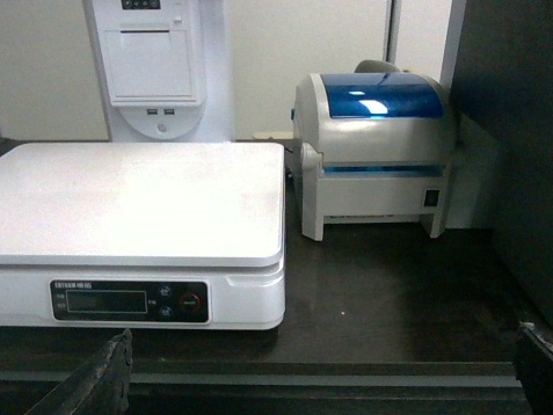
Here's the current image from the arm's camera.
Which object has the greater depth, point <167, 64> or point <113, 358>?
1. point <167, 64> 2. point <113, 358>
1
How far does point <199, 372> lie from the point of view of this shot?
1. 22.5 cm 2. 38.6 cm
2
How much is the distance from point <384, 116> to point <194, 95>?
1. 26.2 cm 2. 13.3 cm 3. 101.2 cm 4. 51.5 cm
1
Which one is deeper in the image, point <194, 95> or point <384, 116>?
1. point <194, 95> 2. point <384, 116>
1
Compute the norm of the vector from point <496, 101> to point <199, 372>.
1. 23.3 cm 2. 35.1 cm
2
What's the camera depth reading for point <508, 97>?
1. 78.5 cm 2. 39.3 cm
2
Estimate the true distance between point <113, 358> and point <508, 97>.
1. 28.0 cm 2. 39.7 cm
2
